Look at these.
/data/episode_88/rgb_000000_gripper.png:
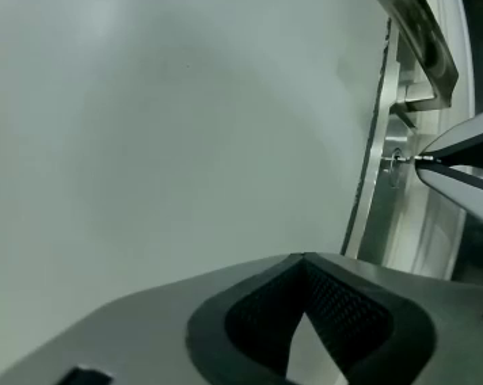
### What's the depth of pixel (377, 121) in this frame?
143 mm

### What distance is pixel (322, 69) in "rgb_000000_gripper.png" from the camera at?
118 mm

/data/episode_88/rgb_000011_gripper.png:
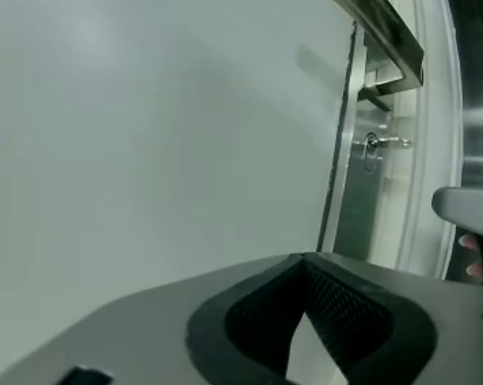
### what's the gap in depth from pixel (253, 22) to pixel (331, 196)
46 mm

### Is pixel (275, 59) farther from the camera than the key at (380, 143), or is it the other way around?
the key at (380, 143)

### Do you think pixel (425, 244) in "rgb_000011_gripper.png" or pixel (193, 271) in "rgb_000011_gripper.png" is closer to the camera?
pixel (193, 271) in "rgb_000011_gripper.png"

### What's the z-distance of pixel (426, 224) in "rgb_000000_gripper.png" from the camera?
162 mm

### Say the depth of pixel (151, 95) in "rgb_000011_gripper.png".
105 mm

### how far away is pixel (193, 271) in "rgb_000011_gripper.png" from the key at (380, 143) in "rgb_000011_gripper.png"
189 mm

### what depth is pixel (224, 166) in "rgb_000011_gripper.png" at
126 mm

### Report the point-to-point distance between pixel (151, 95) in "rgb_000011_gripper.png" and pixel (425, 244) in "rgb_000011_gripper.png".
293 mm

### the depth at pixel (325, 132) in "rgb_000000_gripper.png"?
128 mm

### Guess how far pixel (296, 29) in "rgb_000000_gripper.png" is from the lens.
104 mm

